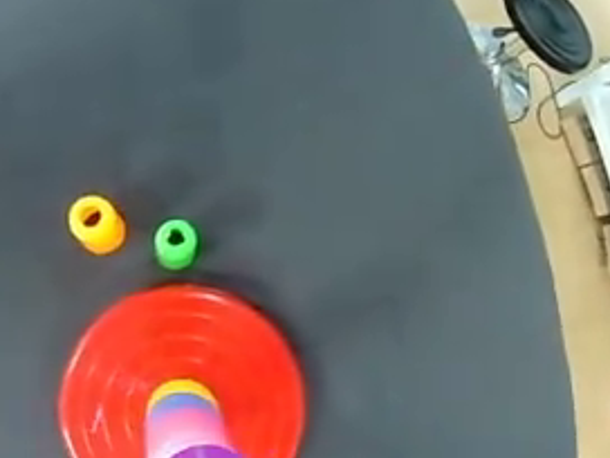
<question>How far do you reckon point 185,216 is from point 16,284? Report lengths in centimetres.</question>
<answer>13.2 cm</answer>
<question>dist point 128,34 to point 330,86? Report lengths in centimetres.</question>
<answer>17.2 cm</answer>
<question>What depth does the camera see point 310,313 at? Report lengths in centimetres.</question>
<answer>34.7 cm</answer>
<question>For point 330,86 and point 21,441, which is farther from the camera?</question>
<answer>Point 330,86</answer>
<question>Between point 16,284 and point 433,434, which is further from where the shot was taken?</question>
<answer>Point 433,434</answer>
